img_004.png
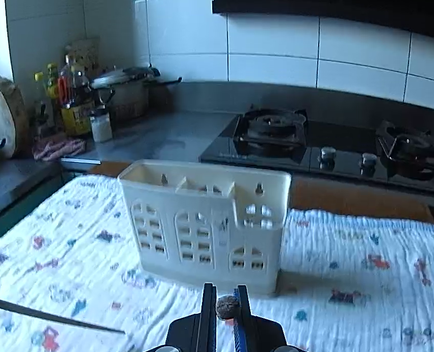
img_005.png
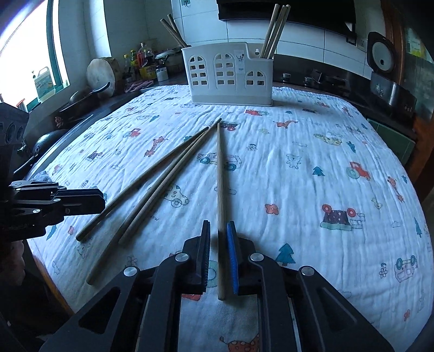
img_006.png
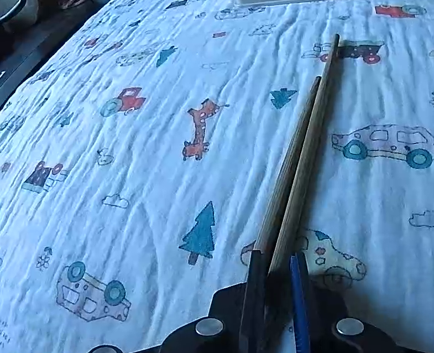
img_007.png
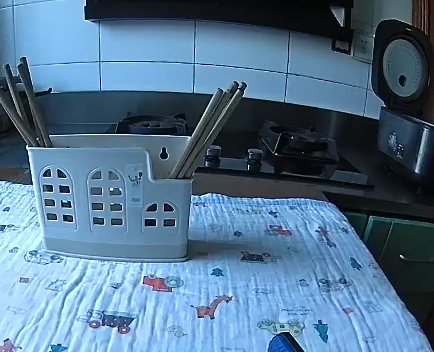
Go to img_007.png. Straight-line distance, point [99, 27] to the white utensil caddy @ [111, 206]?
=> 96.9 centimetres
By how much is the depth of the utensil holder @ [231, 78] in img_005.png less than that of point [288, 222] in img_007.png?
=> 27.6 centimetres
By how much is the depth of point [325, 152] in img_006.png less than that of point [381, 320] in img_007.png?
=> 19.5 centimetres
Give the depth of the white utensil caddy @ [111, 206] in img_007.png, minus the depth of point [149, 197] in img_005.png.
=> 23.2 centimetres
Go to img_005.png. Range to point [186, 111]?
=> 33.1 centimetres
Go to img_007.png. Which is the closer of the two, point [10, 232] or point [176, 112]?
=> point [10, 232]
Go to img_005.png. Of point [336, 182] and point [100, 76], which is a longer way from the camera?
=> point [100, 76]
